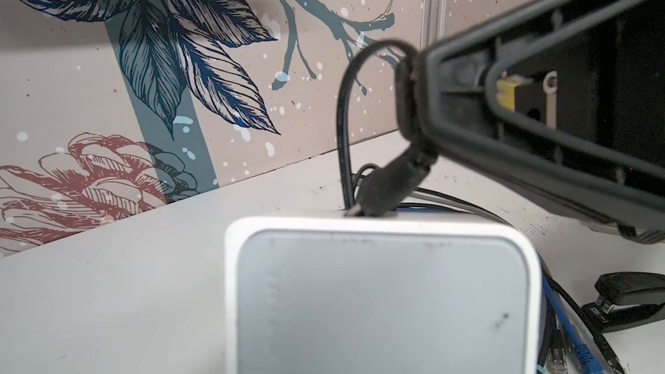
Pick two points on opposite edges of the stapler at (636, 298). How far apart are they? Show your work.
True span: about 5.3 cm
Endpoints: (630, 272), (642, 324)
Span in pixels = sqrt((642 - 630)^2 + (324 - 272)^2) = 53 px
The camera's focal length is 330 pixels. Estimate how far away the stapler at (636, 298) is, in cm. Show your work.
Depth = focal length * true span / span in pixels = 330 * 5.3 / 53 = 33.0 cm
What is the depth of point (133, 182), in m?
0.522
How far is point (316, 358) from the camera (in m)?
0.070
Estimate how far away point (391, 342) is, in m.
0.070
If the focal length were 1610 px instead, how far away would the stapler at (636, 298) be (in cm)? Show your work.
Depth = focal length * true span / span in pixels = 1610 * 5.3 / 53 = 161.0 cm
